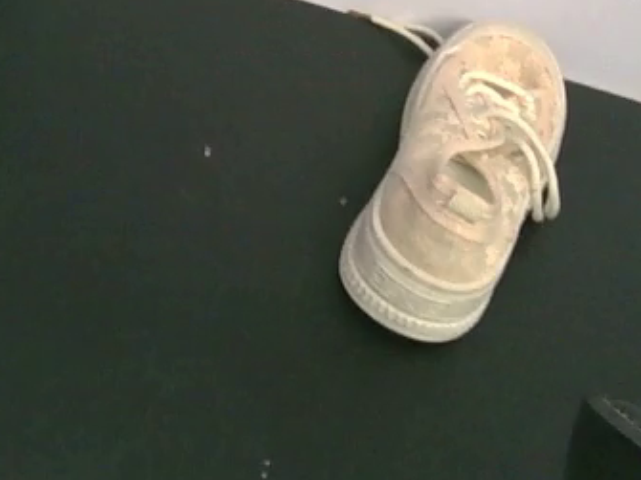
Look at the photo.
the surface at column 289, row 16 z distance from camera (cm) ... 55.2
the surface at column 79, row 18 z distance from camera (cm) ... 49.0
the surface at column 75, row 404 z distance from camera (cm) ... 33.3
